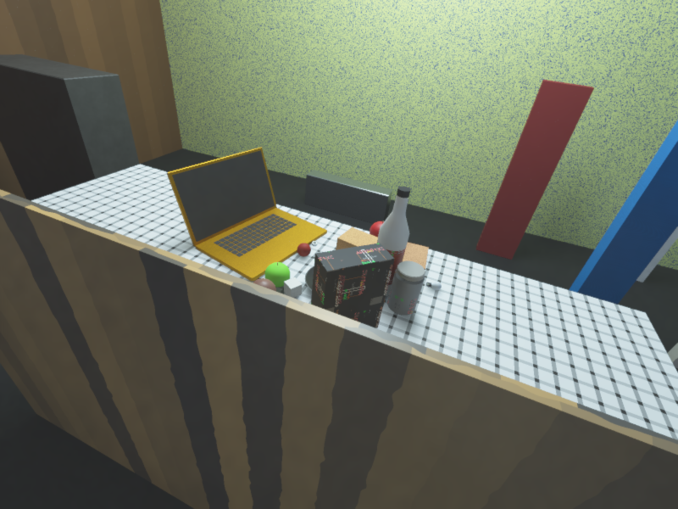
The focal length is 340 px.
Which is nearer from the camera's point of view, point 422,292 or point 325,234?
point 422,292

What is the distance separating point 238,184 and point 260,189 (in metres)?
0.096

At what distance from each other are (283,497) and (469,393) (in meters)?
0.653

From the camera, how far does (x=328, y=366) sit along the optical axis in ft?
1.646

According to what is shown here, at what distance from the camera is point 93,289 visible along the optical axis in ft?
2.176

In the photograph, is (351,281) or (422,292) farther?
(422,292)

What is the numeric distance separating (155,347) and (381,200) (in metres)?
2.431

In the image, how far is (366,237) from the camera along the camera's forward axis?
41.47 inches

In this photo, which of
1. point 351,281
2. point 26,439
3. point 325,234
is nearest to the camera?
point 351,281

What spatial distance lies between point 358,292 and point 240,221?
1.925 feet

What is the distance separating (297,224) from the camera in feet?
3.869

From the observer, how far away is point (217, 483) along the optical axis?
963 mm

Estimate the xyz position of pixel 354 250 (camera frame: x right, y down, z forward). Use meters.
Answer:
(0.033, -0.008, 0.720)

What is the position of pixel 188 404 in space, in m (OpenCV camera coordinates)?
(-0.339, 0.337, 0.763)

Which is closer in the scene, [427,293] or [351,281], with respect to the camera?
[351,281]

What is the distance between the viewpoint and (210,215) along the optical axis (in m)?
1.041

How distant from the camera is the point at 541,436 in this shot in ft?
1.346

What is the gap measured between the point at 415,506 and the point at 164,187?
1303mm

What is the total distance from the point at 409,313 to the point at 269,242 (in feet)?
1.594

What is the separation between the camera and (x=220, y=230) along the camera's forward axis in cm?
107.6

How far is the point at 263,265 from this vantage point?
37.99 inches

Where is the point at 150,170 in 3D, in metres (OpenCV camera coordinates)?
(-0.804, -0.356, 1.443)

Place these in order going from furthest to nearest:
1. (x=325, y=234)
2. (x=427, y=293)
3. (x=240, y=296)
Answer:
(x=325, y=234)
(x=427, y=293)
(x=240, y=296)
